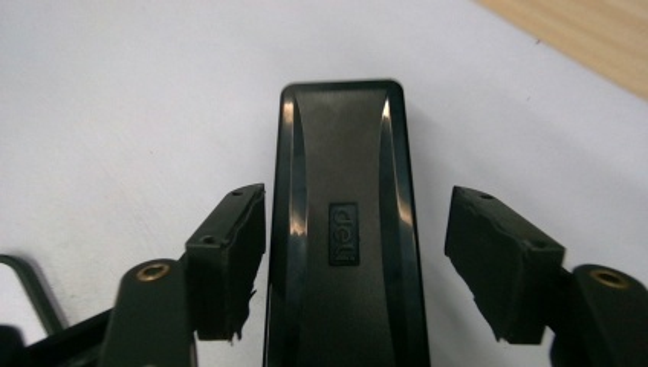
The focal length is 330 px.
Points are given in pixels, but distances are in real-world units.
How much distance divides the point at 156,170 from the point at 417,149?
123 mm

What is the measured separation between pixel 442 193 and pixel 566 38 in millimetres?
108

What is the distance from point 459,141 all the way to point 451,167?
0.046 feet

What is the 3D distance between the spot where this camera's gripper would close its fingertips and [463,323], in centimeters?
6.4

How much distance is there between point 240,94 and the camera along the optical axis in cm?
17.1

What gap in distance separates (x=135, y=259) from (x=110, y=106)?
0.087m

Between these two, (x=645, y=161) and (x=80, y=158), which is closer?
(x=645, y=161)

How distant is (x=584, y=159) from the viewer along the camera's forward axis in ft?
0.472

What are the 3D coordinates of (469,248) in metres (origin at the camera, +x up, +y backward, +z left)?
(-0.017, -0.084, -0.037)

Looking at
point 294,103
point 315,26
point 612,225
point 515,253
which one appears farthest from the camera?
point 315,26

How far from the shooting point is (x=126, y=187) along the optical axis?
15.6 centimetres

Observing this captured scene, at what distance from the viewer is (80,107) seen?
0.177m

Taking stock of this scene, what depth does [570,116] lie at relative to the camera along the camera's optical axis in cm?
15.2

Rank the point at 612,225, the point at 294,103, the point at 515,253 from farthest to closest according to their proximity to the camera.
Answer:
the point at 612,225 > the point at 294,103 > the point at 515,253

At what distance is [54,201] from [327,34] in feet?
0.526

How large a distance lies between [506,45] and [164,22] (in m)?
0.193

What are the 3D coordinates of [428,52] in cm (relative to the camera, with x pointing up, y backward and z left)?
(6.8, -17.2, -5.5)

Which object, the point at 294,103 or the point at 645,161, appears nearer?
the point at 294,103

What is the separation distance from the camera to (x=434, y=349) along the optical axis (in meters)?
0.121

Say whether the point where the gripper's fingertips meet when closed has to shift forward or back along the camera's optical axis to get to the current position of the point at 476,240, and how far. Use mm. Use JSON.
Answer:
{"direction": "back", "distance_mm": 31}

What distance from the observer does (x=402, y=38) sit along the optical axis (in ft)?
0.580

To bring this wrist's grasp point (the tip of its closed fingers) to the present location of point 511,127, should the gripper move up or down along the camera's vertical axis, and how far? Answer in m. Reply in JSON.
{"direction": "up", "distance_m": 0.032}

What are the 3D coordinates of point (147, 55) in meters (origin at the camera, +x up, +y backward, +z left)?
(0.072, -0.187, 0.100)

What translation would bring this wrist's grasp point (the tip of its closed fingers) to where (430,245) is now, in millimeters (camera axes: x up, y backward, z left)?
(-19, -23, -35)

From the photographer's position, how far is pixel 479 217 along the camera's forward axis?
0.080 m

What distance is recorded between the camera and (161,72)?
18.2 centimetres

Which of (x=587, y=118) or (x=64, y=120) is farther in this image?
(x=64, y=120)
